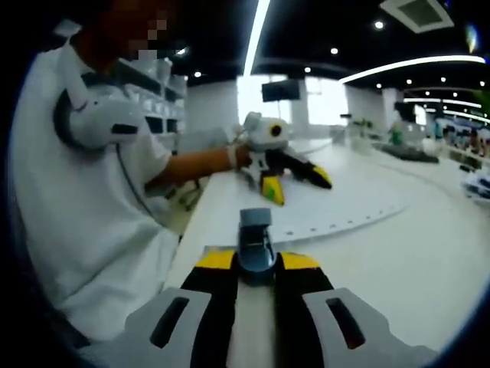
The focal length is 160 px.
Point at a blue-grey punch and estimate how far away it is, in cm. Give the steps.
Pixel: (255, 241)
Edges: (237, 246), (272, 246)
Size in pixels = 272 - 237 = 35 px
Real size ~ 2.6 cm
Distance = focal length * real size / size in pixels = 160 * 2.6 / 35 = 11.9 cm
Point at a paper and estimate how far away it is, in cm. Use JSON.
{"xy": [344, 211], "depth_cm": 18.6}
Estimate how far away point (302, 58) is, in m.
3.253
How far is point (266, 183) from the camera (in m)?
0.242
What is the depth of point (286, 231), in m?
0.162
